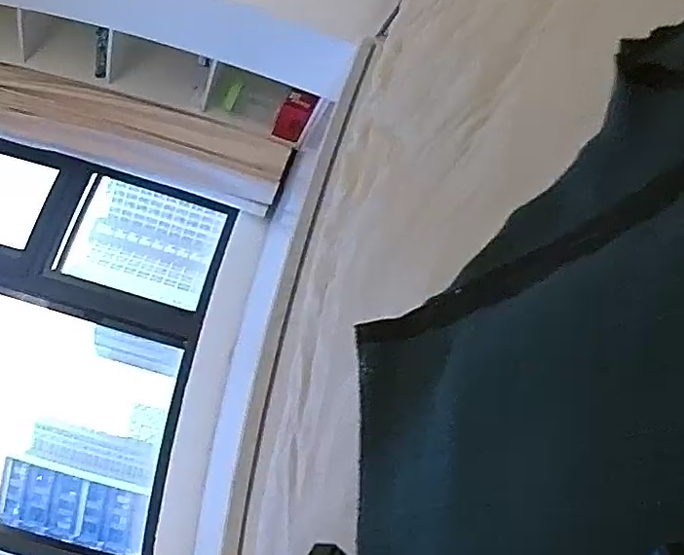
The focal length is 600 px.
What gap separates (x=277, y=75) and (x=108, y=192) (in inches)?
37.15

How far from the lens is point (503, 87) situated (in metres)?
0.37

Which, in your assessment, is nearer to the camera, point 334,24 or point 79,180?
point 334,24

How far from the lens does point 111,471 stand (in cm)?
217.6

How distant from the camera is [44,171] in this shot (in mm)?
2440

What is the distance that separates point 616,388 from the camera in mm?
163

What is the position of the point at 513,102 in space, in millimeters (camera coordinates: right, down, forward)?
(97, -108, 338)

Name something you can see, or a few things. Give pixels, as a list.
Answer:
- window [5,355]

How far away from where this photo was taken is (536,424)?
0.631 ft

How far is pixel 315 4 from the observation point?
192.1 cm

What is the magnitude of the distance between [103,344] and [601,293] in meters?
2.42

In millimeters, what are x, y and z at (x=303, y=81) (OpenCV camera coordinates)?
(-169, -730, 2142)

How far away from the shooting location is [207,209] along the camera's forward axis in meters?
2.67

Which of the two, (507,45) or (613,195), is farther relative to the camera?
(507,45)

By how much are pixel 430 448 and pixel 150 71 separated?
256.7 centimetres

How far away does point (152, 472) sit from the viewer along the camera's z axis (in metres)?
2.23

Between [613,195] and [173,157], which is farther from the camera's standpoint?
[173,157]

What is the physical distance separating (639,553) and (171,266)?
254.8 cm
